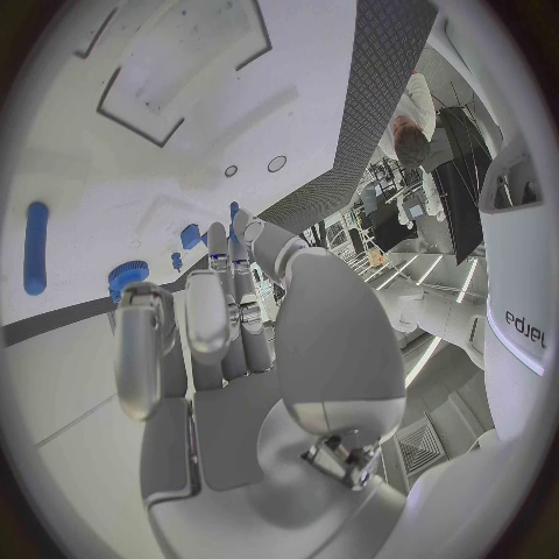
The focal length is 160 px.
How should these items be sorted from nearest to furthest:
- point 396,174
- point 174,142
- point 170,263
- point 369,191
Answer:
point 174,142, point 170,263, point 369,191, point 396,174

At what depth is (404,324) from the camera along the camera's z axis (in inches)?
13.96

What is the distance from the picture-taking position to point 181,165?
0.093m

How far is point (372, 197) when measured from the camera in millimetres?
1514

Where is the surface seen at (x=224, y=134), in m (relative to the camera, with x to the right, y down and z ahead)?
(-0.035, -0.081, 0.090)

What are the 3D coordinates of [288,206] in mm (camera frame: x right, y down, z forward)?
(29, -117, 306)

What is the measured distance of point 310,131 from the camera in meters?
0.127

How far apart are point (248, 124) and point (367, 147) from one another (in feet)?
0.718

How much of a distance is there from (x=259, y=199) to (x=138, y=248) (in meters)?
0.165

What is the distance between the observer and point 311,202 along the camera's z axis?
34.5 centimetres

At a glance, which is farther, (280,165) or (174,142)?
(280,165)

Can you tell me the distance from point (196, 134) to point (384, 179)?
2896 mm

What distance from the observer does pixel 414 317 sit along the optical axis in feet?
1.126

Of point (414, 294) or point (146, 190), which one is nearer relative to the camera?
point (146, 190)

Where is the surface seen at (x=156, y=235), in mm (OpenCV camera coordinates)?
(-132, -39, 145)

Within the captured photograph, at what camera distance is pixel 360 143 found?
182mm

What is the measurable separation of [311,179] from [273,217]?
0.353 feet

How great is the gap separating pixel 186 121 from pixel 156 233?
0.114 meters

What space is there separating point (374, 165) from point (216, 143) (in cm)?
280.0

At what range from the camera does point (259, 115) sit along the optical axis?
89 mm

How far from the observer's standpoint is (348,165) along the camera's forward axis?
243mm

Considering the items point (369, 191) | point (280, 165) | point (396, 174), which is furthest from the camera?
point (396, 174)

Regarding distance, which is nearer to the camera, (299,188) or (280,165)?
(280,165)
